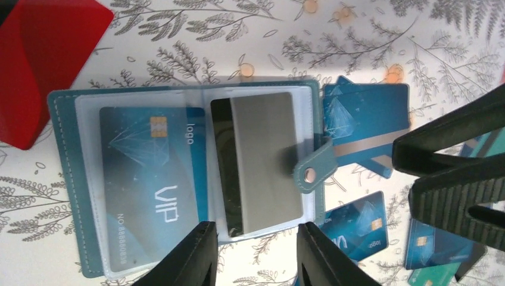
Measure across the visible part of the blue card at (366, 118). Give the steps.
Physical size ≈ 6.0 cm
Opposite edges: (365, 84), (368, 159)
Size in the image = √((368 - 365)² + (159 - 84)²) = 75 px
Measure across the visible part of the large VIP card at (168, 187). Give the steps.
Physical size ≈ 5.3 cm
Opposite edges: (105, 189), (206, 186)
Size in the image = √((206 - 105)² + (189 - 186)²) = 101 px
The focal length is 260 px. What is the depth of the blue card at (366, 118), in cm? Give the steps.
Distance = focal length · physical size / size in the image = 260 · 6.0 / 75 = 20.8 cm
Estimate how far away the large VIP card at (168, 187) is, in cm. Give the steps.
Distance = focal length · physical size / size in the image = 260 · 5.3 / 101 = 13.6 cm
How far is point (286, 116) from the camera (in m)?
0.166
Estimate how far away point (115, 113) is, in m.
0.128
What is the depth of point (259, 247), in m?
0.183
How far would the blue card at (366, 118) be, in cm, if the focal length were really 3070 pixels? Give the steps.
Distance = focal length · physical size / size in the image = 3070 · 6.0 / 75 = 245.6 cm
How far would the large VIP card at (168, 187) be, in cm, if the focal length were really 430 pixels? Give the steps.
Distance = focal length · physical size / size in the image = 430 · 5.3 / 101 = 22.6 cm
